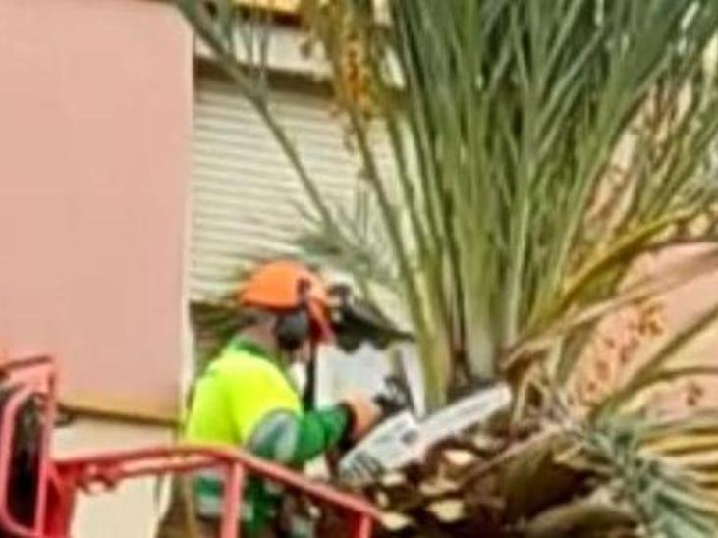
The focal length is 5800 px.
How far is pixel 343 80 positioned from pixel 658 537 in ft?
7.46

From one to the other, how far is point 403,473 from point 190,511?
62cm

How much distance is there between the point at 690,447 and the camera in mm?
16220

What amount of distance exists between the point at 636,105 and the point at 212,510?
1.78m

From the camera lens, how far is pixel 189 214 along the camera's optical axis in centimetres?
2025

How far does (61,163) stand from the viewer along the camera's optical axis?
1995 cm

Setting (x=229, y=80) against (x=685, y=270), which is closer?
(x=685, y=270)

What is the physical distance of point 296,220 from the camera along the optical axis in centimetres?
1972

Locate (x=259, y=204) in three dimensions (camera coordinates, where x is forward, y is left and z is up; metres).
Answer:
(20.33, 0.35, 0.23)

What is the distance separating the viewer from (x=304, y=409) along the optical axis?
16344 mm

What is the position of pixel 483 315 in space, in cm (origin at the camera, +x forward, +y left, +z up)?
(1652, -36, -13)

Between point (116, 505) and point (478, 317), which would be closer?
point (478, 317)

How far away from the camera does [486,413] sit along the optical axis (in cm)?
1623

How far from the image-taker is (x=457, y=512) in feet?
53.1

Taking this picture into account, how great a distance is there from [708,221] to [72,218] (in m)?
3.96

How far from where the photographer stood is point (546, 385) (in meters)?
16.3

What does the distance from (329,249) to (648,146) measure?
1.40m

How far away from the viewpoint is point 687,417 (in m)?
16.3

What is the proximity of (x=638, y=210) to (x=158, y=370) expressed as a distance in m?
3.77

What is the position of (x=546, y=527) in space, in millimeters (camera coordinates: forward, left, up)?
(16110, -521, -719)
